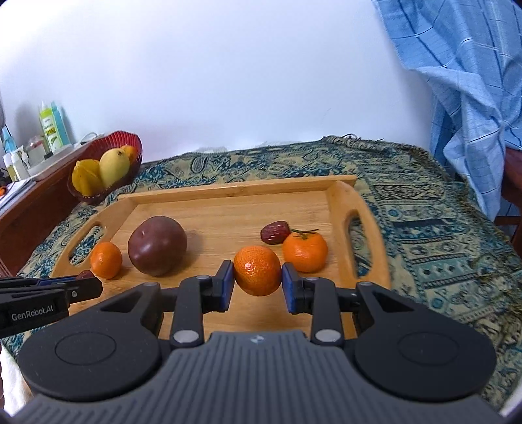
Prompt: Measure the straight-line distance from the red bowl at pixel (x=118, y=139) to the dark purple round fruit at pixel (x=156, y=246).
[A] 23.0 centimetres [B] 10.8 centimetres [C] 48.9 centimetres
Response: [C]

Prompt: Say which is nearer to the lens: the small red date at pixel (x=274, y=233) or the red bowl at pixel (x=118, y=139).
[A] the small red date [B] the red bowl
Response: [A]

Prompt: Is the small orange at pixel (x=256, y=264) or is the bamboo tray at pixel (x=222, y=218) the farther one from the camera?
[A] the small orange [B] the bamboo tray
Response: [B]

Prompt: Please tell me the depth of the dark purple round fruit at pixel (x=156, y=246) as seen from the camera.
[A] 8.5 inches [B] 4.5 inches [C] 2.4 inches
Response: [A]

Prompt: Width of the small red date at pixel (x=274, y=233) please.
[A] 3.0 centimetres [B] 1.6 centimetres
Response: [A]

